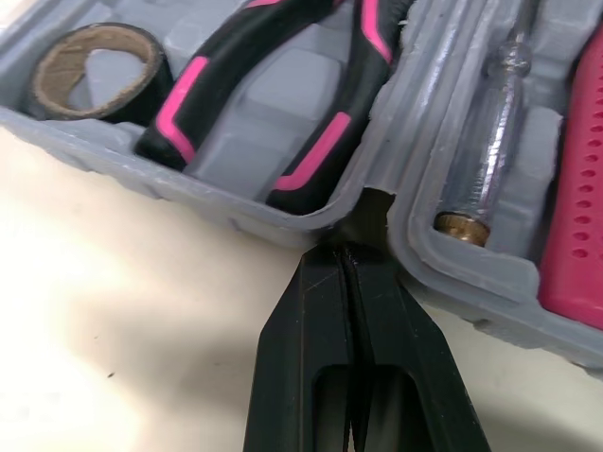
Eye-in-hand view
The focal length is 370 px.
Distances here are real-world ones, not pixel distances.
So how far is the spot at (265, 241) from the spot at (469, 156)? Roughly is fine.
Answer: 6 cm
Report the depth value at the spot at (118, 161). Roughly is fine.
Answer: 9 cm
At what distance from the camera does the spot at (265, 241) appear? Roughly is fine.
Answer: 10 cm
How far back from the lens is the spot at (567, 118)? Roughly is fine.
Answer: 10 cm
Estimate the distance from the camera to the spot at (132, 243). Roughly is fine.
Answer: 10 cm
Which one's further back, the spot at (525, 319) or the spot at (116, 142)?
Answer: the spot at (116, 142)
